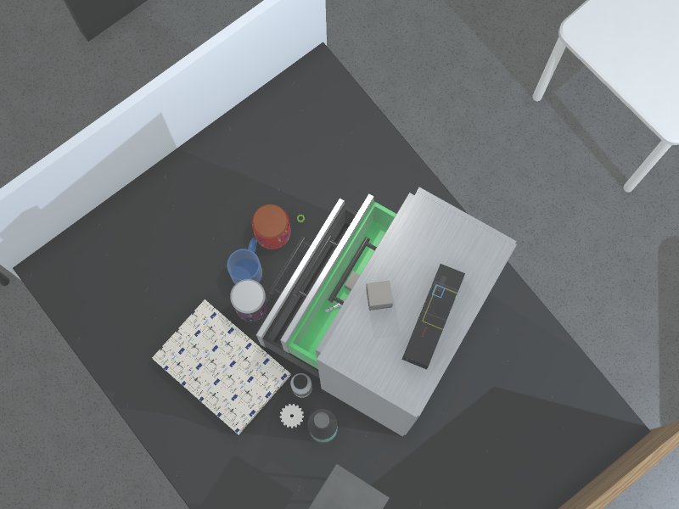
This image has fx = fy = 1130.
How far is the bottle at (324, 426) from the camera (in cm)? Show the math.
Real size ≈ 5.6 cm
Endpoints: (308, 426), (336, 426)
Apparent size = 336 - 308 = 28 px
Distance = focal length · real size / apparent size = 1130 · 5.6 / 28 = 226.0 cm
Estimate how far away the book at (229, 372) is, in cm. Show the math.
Real size ≈ 25.0 cm
Endpoints: (179, 328), (264, 404)
Apparent size = √((264 - 179)² + (404 - 328)²) = 114 px
Distance = focal length · real size / apparent size = 1130 · 25.0 / 114 = 247.8 cm
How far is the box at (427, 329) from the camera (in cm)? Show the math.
Real size ≈ 18.4 cm
Endpoints: (414, 364), (452, 268)
Apparent size = √((452 - 414)² + (364 - 268)²) = 103 px
Distance = focal length · real size / apparent size = 1130 · 18.4 / 103 = 201.9 cm
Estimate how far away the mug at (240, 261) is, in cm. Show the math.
Real size ≈ 7.1 cm
Endpoints: (227, 264), (258, 259)
Apparent size = √((258 - 227)² + (264 - 259)²) = 31 px
Distance = focal length · real size / apparent size = 1130 · 7.1 / 31 = 258.8 cm
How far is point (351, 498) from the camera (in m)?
2.262
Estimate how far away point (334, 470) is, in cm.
227.5
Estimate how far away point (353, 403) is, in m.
2.355
